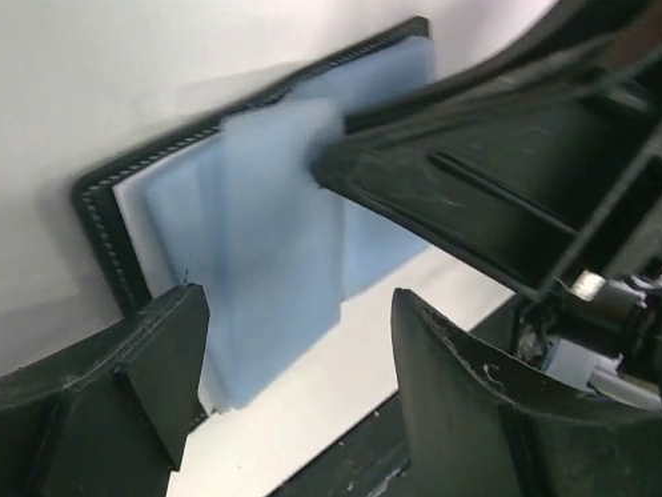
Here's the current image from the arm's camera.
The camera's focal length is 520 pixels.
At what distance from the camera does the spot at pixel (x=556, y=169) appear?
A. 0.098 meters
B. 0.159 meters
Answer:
B
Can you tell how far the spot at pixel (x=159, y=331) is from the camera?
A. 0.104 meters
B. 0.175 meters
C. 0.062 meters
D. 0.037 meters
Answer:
A
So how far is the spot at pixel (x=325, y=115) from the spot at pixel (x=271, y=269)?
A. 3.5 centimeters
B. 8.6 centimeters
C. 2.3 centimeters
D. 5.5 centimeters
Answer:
D
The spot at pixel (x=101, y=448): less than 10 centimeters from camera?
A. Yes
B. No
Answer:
A
